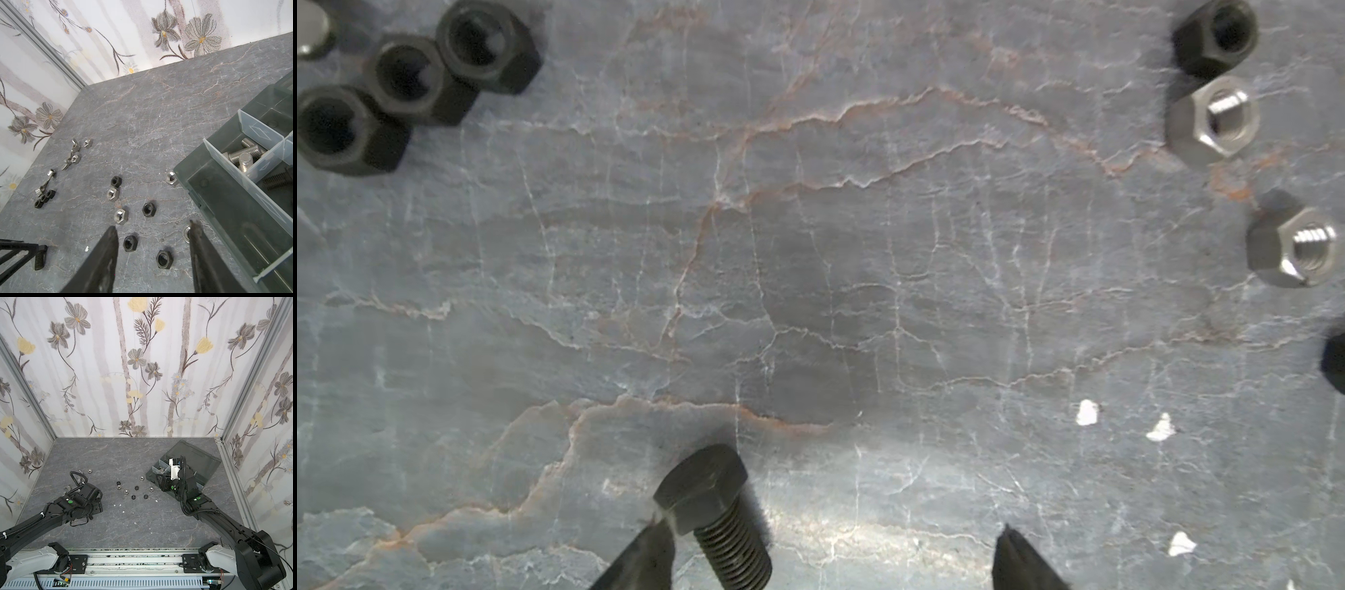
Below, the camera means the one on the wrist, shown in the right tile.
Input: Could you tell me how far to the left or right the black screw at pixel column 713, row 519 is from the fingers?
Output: Left 0.03 m.
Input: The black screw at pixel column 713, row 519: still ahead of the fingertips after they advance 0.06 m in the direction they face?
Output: No.
